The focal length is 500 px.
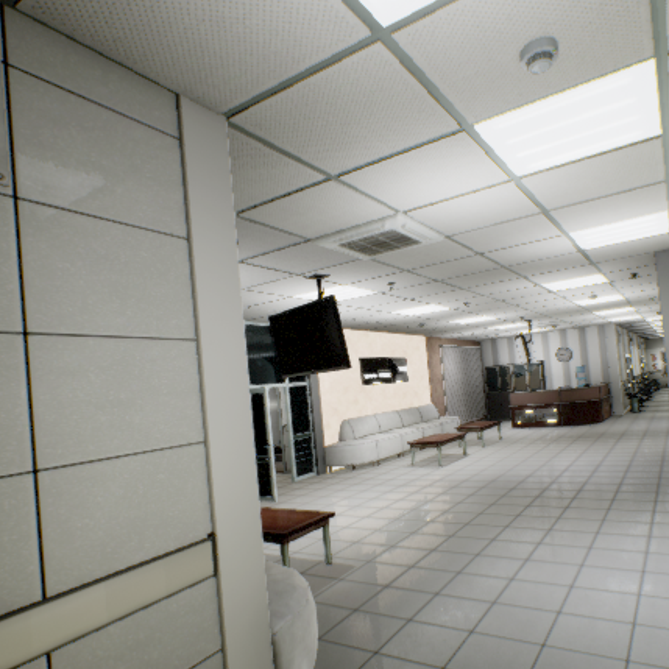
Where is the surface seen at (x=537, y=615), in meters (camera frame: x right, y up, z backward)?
(1.51, -2.10, -3.45)

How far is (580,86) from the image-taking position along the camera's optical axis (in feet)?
8.81

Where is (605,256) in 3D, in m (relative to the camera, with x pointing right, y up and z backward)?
(3.73, 1.05, -6.66)

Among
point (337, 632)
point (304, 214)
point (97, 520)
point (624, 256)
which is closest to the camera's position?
point (97, 520)

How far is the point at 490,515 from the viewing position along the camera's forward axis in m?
6.19

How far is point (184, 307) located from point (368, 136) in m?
1.53

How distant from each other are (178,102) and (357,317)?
806 cm

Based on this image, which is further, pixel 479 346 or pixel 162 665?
pixel 479 346

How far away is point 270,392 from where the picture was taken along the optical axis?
14581mm

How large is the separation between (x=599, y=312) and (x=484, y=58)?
12.9 meters

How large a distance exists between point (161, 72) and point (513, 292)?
25.3ft

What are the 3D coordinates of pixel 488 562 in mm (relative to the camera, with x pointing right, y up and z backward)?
(1513, -2230, -4600)

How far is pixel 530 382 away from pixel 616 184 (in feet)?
50.8

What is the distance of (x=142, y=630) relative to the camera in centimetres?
200

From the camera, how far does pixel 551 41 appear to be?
89.8 inches

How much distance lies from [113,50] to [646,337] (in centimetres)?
3367

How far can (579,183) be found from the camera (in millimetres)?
3996

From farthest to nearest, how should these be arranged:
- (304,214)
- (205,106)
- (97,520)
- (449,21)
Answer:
(304,214)
(205,106)
(449,21)
(97,520)

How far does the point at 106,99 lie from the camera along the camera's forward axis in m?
2.28

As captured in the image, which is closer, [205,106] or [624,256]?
[205,106]

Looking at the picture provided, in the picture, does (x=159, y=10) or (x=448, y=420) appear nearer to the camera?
(x=159, y=10)

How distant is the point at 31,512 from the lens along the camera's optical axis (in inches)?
69.8

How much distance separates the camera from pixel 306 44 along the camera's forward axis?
2.26 m
